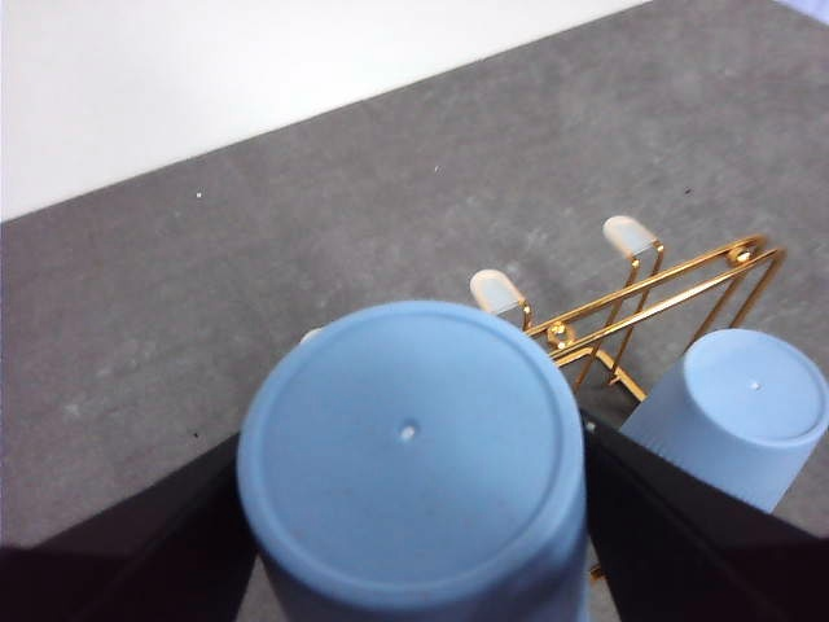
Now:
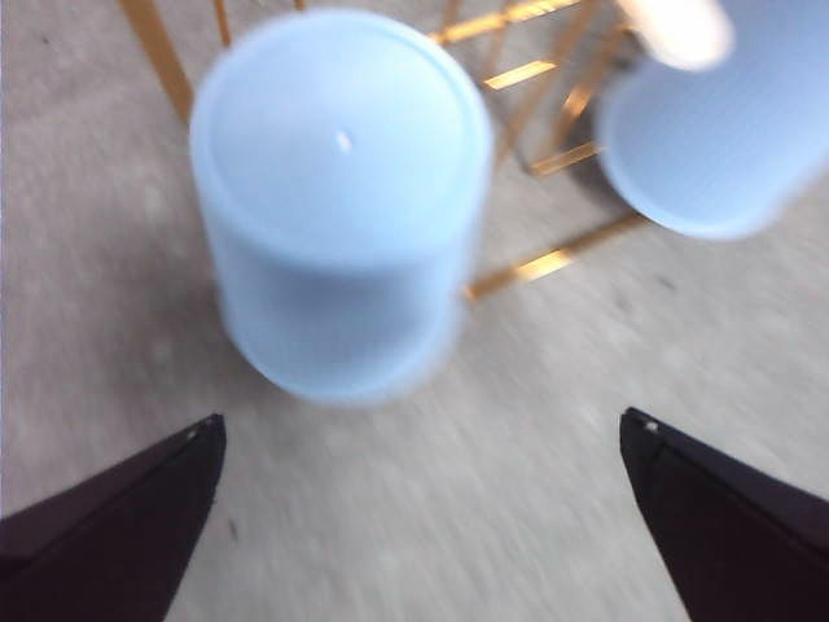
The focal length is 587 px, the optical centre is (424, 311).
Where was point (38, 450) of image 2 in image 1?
out of view
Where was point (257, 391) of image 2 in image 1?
out of view
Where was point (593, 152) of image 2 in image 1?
hidden
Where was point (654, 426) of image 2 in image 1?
on the gripper
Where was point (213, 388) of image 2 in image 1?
out of view
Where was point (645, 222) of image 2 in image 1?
hidden
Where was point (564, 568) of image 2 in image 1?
out of view
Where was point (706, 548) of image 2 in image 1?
on the gripper
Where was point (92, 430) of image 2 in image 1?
out of view
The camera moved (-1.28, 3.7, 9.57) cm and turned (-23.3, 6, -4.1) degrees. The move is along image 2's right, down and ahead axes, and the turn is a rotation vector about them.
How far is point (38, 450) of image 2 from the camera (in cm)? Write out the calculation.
In image 1: out of view, so can't triangulate
Depth ~ 23.4 cm
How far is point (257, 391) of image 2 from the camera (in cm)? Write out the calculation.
In image 1: out of view, so can't triangulate
Depth ~ 24.9 cm
